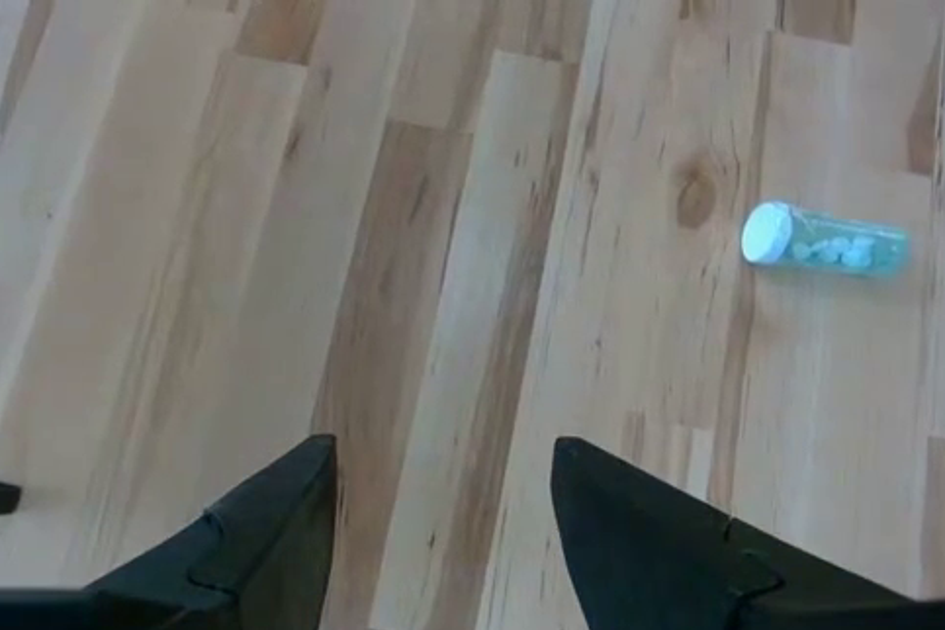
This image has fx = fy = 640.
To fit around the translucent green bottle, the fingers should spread 2.4 cm.
